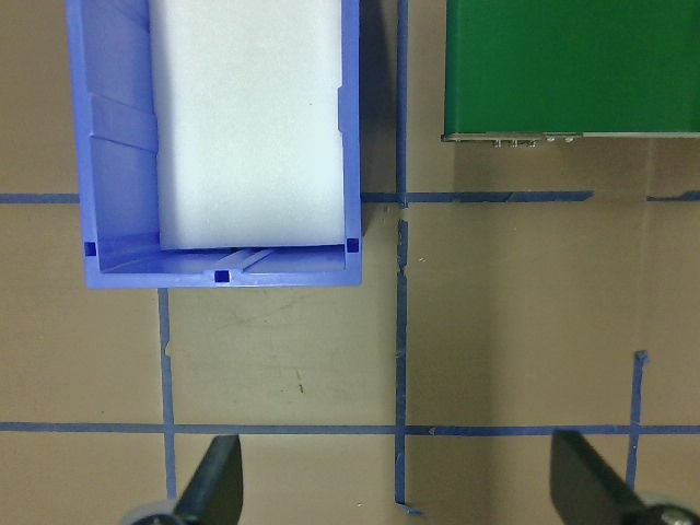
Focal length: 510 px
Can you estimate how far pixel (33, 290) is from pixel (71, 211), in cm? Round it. about 9 cm
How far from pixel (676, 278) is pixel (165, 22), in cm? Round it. about 50 cm
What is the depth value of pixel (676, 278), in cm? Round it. about 46 cm
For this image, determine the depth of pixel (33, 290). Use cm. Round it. about 48 cm
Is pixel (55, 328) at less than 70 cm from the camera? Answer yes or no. yes
